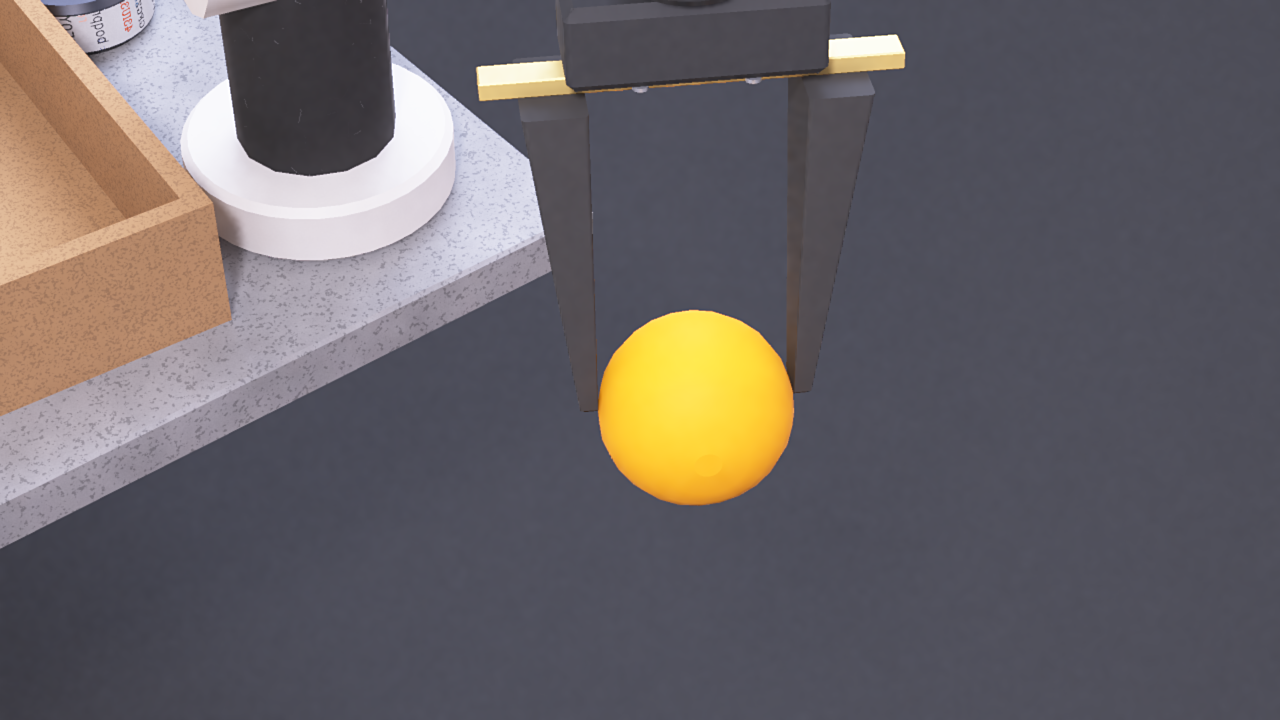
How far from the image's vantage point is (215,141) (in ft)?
3.583

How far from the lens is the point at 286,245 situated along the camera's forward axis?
106.7cm

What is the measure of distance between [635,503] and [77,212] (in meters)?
0.821

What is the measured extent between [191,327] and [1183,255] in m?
1.309

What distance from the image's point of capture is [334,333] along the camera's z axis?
1.039m

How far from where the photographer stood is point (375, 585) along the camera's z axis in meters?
1.768

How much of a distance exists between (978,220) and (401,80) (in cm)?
110.1

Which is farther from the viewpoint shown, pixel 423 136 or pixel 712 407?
pixel 423 136

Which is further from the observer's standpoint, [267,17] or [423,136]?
[423,136]

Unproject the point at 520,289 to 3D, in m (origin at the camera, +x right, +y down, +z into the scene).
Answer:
(-0.116, -0.069, 2.042)

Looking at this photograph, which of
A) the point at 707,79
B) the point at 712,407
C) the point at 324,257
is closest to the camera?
the point at 707,79

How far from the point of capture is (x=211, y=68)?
1.198 meters

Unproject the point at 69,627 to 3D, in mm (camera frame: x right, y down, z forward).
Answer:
(-470, 220, 1730)

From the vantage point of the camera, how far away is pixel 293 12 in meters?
1.004

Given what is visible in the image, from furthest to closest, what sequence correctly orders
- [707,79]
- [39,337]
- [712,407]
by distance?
[39,337], [712,407], [707,79]

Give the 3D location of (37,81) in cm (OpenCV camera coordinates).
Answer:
(-32.7, -15.1, 113.9)

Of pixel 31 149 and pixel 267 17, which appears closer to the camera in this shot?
pixel 267 17

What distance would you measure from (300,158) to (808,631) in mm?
811

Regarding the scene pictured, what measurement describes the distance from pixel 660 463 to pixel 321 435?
4.075 ft

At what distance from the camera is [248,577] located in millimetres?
1772

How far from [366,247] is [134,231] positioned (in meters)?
0.137

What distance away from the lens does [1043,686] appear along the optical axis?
5.579 feet

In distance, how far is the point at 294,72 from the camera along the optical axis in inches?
40.46
